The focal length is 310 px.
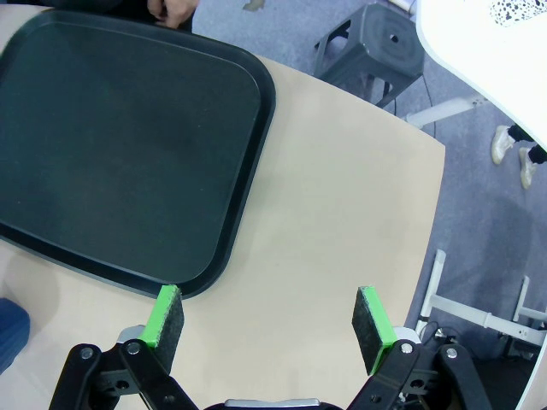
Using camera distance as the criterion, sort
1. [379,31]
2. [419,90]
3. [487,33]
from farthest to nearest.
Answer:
[419,90] → [379,31] → [487,33]

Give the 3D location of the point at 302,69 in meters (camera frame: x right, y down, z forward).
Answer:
(0.122, -0.599, 1.208)

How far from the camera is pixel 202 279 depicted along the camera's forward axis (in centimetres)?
29.6

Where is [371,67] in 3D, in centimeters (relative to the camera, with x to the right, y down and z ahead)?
(32.8, -48.5, 93.2)

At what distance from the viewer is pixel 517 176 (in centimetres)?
155.9

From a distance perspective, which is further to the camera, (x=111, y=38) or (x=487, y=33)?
(x=487, y=33)

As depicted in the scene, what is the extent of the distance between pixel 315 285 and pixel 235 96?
8.73 inches

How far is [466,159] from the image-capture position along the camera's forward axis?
1437 millimetres

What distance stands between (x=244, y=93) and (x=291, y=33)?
3.668 ft

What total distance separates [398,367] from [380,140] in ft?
1.01

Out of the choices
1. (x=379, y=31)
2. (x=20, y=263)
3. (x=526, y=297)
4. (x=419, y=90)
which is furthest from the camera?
(x=526, y=297)

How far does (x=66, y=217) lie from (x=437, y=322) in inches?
64.78

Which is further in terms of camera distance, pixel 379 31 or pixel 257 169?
pixel 379 31

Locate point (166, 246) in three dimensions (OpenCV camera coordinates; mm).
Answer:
(-106, 34, 293)

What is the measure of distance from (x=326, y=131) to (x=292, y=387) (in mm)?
301

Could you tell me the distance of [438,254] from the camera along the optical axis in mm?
1360

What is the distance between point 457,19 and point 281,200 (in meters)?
0.45

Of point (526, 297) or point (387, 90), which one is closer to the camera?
point (387, 90)

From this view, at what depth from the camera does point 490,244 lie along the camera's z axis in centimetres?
148.6

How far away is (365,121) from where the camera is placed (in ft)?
1.14

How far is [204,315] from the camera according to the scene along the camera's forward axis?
305 millimetres

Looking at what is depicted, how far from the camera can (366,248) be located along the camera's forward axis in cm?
34.8

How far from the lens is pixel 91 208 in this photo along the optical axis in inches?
10.77
